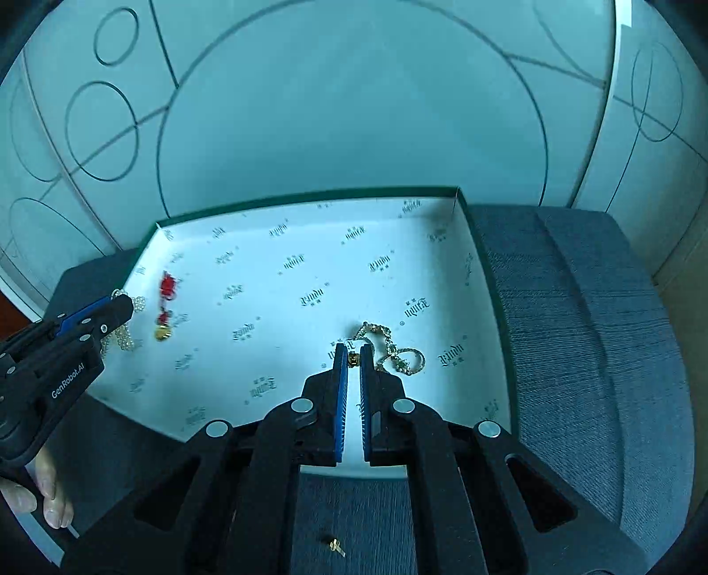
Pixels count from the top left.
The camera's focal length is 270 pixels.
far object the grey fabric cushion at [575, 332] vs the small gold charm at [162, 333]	the small gold charm
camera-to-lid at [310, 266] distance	8.9 in
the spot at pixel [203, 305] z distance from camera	8.5 in
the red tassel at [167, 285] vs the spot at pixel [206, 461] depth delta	6.8 in
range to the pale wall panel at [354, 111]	8.4 in
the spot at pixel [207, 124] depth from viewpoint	8.3 in
